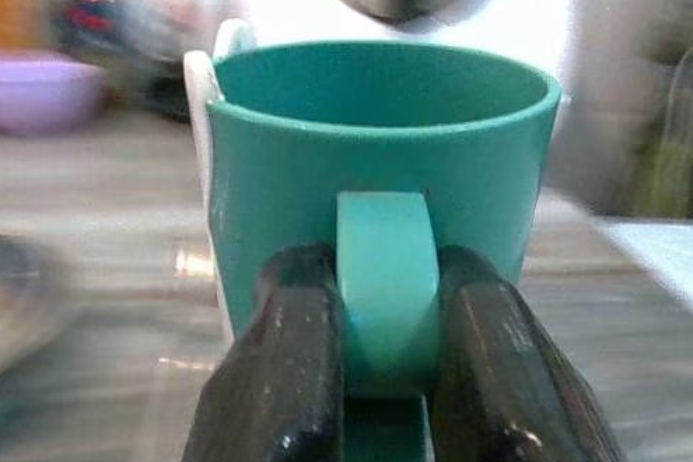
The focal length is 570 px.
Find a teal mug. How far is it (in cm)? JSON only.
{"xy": [388, 151], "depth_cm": 9.1}
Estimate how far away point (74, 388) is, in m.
0.22
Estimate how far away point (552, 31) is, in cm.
50.7
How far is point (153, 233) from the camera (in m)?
0.36
